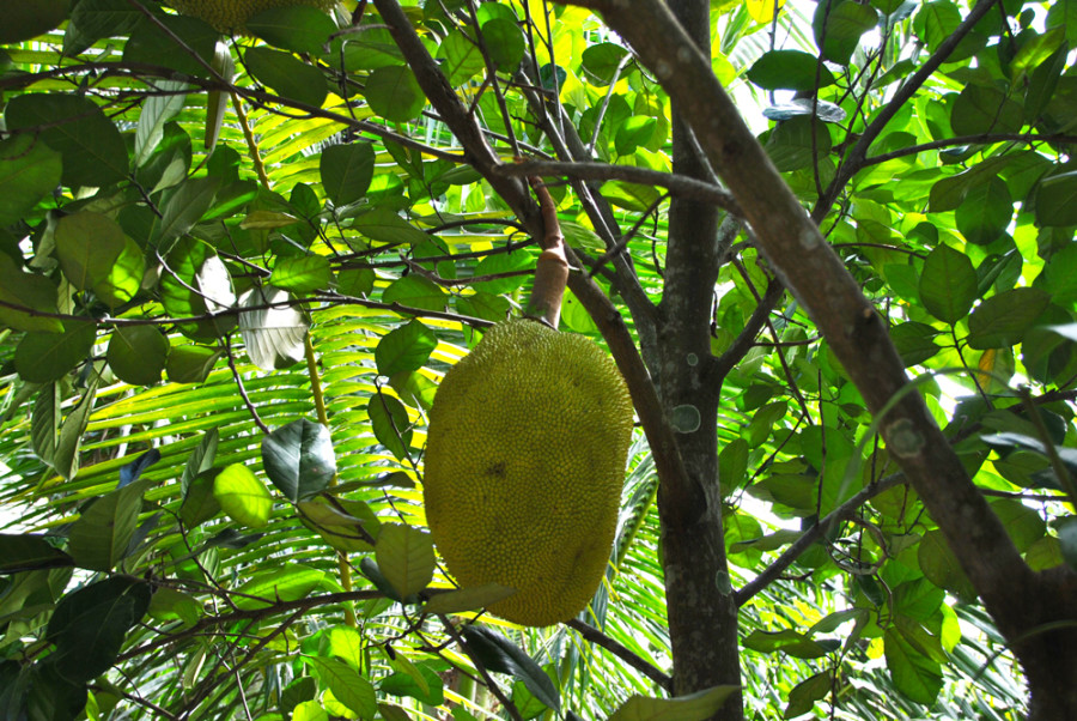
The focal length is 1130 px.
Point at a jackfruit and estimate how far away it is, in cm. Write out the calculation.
Pixel: (528, 468)
Edges: (523, 624), (533, 322)
Span in pixels = √((533 - 523)² + (624 - 322)²) = 302 px
Actual span ≈ 34.1 cm
Distance = focal length · actual span / span in pixels = 1130 · 34.1 / 302 = 127.6 cm
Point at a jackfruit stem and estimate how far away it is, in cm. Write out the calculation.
Pixel: (548, 262)
Edges: (540, 180), (552, 327)
Span in pixels = √((552 - 540)² + (327 - 180)²) = 147 px
Actual span ≈ 18.5 cm
Distance = focal length · actual span / span in pixels = 1130 · 18.5 / 147 = 142.2 cm
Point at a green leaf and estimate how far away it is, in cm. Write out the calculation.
Pixel: (74, 432)
Edges: (60, 474), (95, 373)
Span in pixels = √((95 - 60)² + (474 - 373)²) = 107 px
Actual span ≈ 13.9 cm
Distance = focal length · actual span / span in pixels = 1130 · 13.9 / 107 = 146.8 cm
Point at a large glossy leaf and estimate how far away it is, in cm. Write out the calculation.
Pixel: (95, 625)
Edges: (56, 670), (135, 579)
Span in pixels = √((135 - 56)² + (670 - 579)²) = 121 px
Actual span ≈ 13.4 cm
Distance = focal length · actual span / span in pixels = 1130 · 13.4 / 121 = 125.1 cm
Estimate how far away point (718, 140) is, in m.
0.861
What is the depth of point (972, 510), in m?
0.864
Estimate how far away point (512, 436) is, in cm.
126.0
